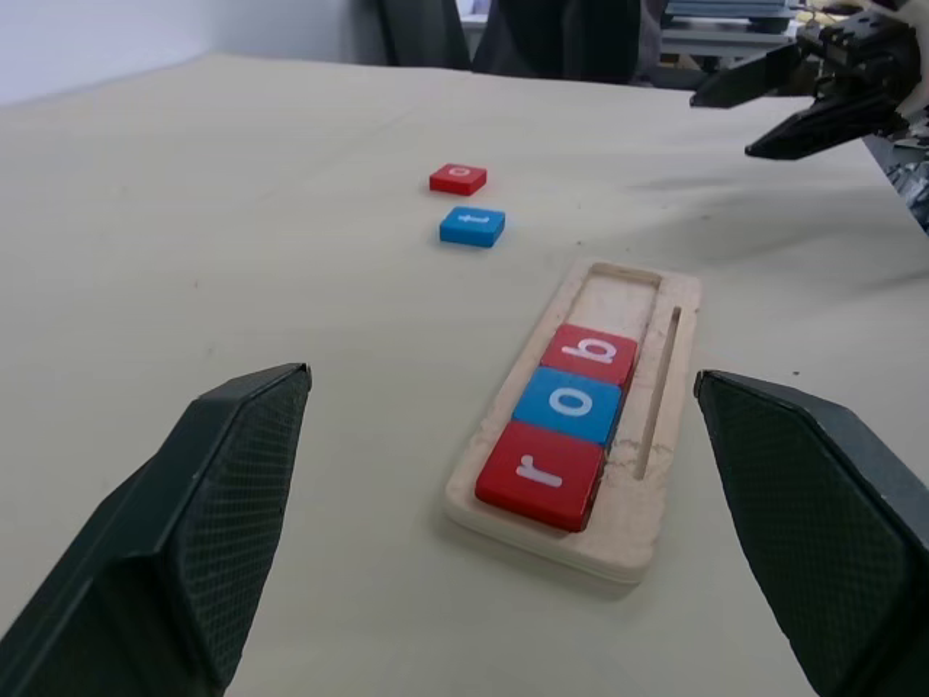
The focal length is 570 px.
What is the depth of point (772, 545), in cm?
7.9
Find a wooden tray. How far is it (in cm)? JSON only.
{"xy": [643, 305], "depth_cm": 25.9}
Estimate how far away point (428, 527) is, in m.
0.167
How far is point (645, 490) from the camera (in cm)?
16.8
